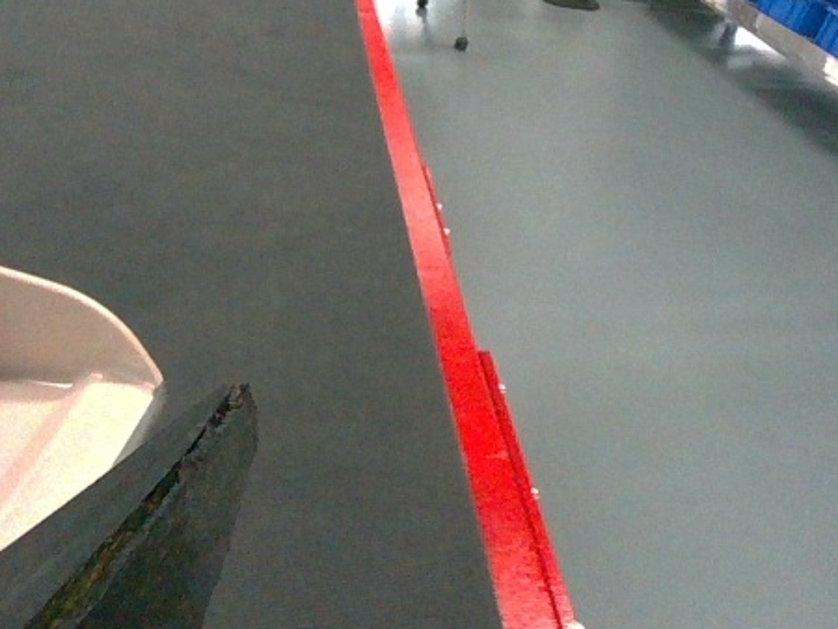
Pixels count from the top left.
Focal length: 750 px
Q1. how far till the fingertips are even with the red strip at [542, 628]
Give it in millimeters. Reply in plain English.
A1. The forward offset of the red strip at [542, 628] from the gripper's fingertips along the approach axis is 147 millimeters.

